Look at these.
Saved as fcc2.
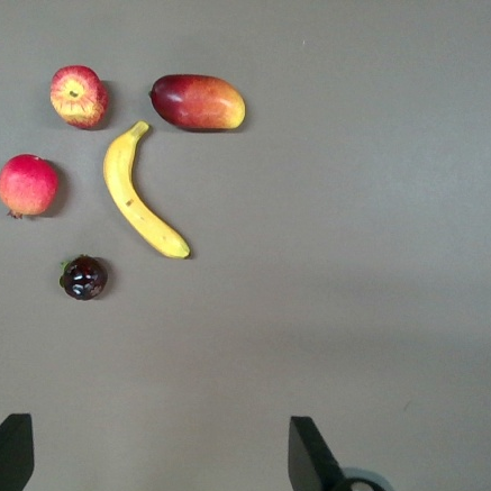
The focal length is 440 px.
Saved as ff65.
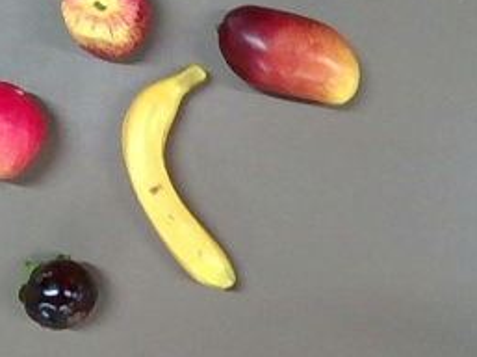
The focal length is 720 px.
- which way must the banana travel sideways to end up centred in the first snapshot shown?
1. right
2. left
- 1
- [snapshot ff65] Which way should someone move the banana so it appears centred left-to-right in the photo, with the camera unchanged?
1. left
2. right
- 2
